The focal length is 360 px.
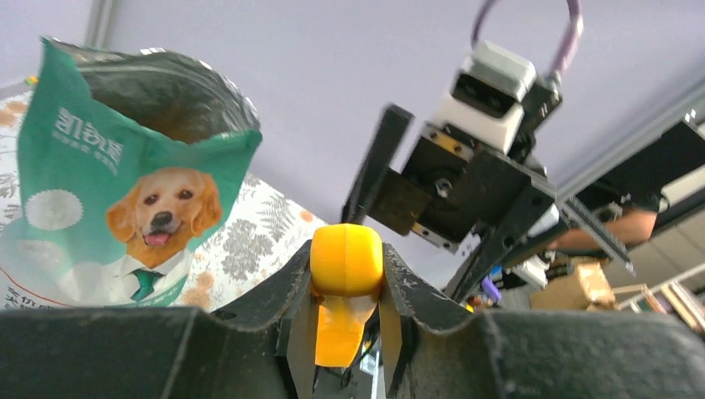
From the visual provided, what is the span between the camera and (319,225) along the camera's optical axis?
0.918 m

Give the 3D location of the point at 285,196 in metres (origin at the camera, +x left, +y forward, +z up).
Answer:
(0.184, 0.958, 0.018)

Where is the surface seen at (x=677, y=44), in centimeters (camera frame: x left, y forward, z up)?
(-58.5, 64.3, 28.8)

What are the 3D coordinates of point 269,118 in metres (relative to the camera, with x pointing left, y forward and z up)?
(0.198, 0.839, 0.199)

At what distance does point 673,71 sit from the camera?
2.193 ft

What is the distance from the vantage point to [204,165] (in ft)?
1.167

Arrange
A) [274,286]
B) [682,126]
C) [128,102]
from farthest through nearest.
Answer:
[682,126] → [128,102] → [274,286]

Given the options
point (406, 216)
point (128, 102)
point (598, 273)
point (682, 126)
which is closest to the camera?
point (406, 216)

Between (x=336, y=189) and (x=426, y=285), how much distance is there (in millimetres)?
836

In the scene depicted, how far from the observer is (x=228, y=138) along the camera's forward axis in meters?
0.332

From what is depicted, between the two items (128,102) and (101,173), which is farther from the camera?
(128,102)

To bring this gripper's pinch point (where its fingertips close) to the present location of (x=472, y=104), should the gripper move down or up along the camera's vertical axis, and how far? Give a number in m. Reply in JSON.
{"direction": "up", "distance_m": 0.087}

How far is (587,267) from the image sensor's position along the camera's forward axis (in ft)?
10.599

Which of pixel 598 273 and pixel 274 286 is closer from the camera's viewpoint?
pixel 274 286

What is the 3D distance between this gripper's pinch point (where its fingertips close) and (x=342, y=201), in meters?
0.798

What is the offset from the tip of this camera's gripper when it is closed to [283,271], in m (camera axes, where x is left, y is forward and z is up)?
(0.019, -0.044, -0.001)

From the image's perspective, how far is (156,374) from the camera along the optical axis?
0.031 m

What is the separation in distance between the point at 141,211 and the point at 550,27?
2.360 feet

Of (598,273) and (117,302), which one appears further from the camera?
(598,273)

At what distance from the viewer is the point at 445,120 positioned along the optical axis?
0.853ft

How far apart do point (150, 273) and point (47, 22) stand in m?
0.589

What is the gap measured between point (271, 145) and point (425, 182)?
2.162 ft

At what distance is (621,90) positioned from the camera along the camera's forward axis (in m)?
0.696

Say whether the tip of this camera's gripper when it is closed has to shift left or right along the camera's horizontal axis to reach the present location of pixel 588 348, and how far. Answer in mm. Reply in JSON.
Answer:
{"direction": "right", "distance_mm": 23}

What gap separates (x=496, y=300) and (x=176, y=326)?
1241 mm

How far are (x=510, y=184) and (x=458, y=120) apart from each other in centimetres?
5.8

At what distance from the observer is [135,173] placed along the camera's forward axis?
0.309m
